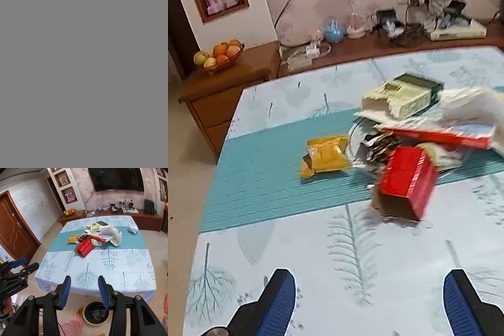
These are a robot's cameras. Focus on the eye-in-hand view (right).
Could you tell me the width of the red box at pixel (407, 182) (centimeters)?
It measures about 6.7 centimeters.

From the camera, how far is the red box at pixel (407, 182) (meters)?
It's 0.368 meters away.

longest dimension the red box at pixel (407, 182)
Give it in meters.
Around 0.097 meters long.

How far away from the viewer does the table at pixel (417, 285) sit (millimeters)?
The table at pixel (417, 285) sits about 326 millimeters away.

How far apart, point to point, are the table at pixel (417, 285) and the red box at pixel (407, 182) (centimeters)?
~12.2 centimeters

